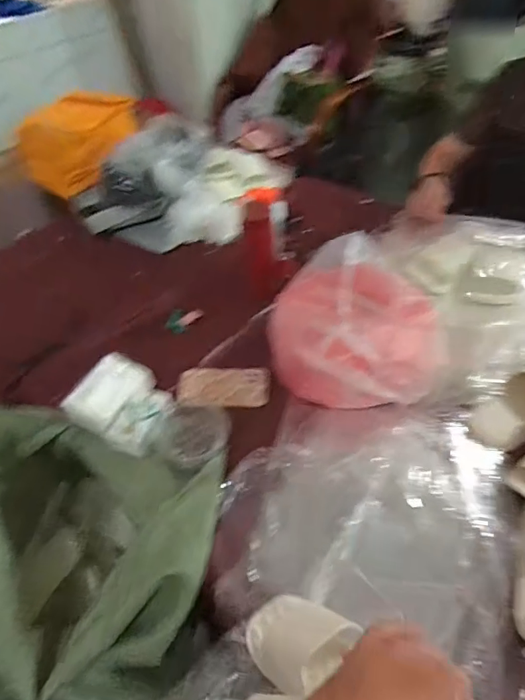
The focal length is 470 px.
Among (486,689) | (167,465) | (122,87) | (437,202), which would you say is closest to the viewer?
(486,689)

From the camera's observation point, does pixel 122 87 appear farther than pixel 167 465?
Yes

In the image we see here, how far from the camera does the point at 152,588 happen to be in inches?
26.55

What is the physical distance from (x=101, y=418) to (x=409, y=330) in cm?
53.1

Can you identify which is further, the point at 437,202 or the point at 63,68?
the point at 63,68

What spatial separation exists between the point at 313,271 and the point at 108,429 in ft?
1.505

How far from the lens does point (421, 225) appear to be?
108.5cm

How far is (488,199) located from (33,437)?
1148 millimetres

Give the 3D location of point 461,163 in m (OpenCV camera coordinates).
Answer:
(0.500, -0.468, 1.174)

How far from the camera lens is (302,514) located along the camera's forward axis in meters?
0.715

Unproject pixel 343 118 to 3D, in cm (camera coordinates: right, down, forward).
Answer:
(31.4, -89.6, 180.9)

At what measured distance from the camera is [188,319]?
0.982m

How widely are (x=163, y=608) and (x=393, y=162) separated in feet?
5.907

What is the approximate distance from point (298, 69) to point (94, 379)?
1469mm

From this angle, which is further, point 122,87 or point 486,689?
point 122,87

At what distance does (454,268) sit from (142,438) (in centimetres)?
67.8

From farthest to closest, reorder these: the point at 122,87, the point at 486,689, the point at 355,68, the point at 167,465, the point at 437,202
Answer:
the point at 122,87, the point at 355,68, the point at 437,202, the point at 167,465, the point at 486,689

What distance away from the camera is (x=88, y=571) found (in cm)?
86.3

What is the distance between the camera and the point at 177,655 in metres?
0.778

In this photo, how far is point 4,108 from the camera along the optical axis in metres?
1.852

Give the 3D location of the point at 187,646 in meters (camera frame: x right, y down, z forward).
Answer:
(-0.126, 0.498, 0.786)

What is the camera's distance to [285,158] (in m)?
1.833

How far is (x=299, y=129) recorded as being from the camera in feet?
5.921
